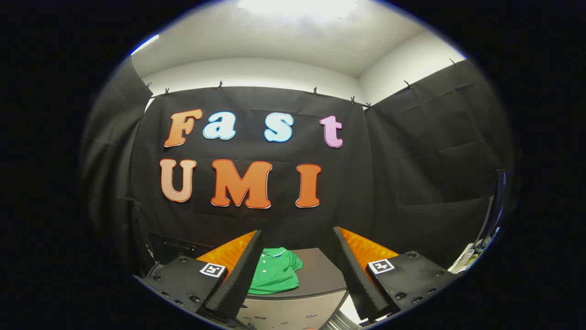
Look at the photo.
> Which one's nearer, the green polo shirt at column 276, row 271 or the surface at column 319, row 163?
The green polo shirt at column 276, row 271
> I want to know how far the surface at column 249, row 207 is from the camera. Roughly is fine.
93 centimetres
> Who's closer to the camera, the surface at column 263, row 72 or the surface at column 404, row 239?
The surface at column 404, row 239
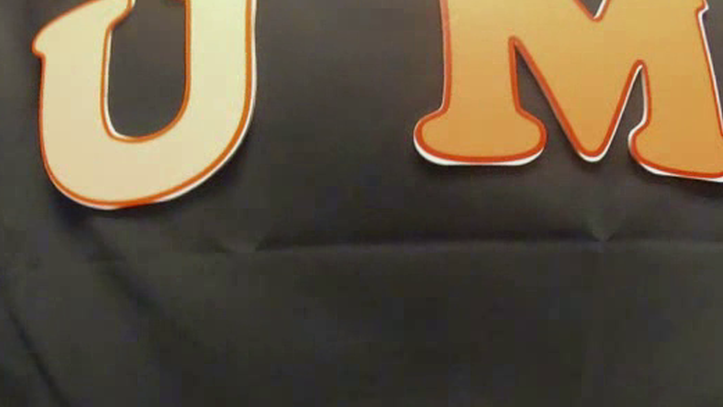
> I want to know how far the black cloth wall at column 360, row 338 is from the camera. Roughly is fine.
39 centimetres
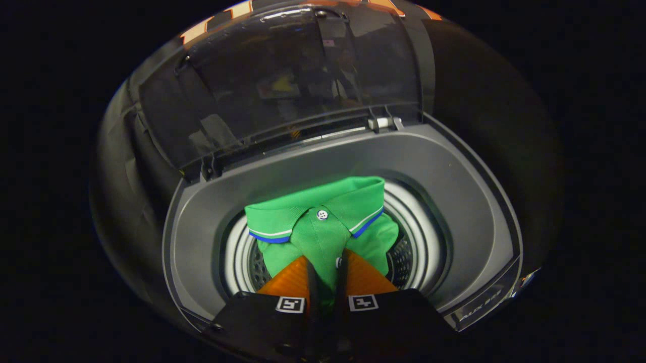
> I want to know how far the tinted lid at column 282, row 80 is from the camera. Roughly is fine.
14 centimetres
